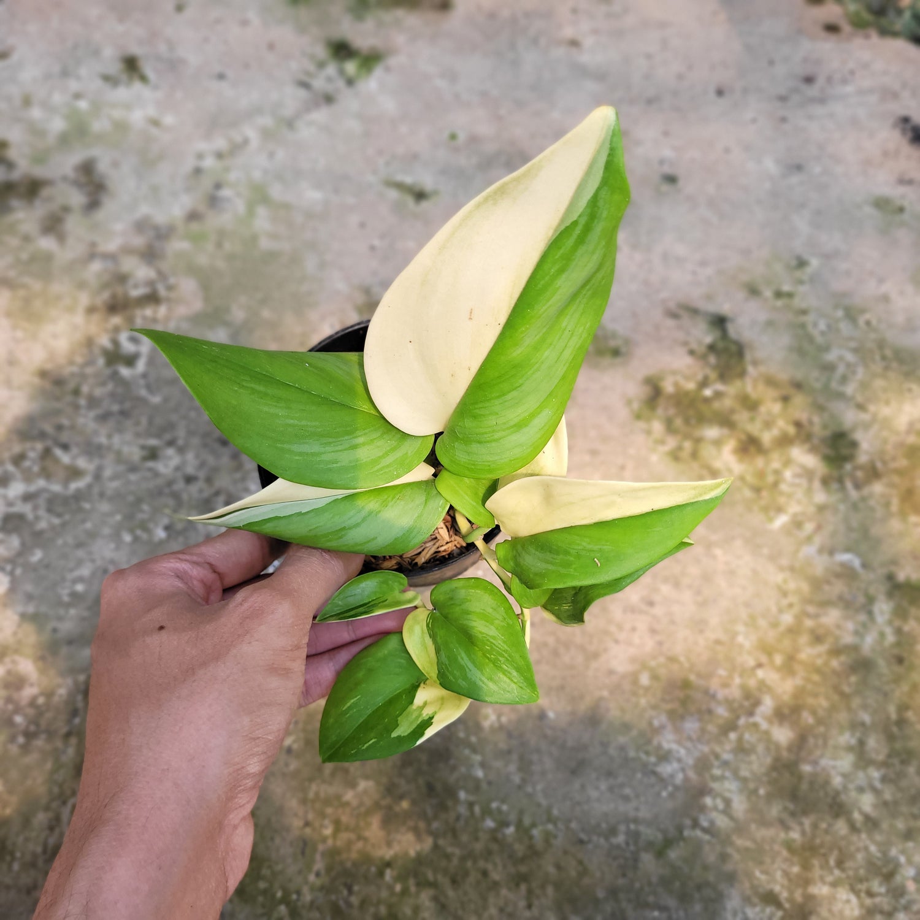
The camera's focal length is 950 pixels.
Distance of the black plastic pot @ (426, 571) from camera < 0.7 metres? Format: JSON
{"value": true}
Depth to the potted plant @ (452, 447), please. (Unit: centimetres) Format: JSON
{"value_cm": 33.5}
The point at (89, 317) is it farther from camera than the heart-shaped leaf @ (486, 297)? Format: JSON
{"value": true}
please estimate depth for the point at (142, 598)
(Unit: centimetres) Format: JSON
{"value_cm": 32.7}
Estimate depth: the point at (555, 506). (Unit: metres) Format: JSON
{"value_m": 0.314}
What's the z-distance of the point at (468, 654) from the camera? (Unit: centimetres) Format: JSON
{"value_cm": 32.4}
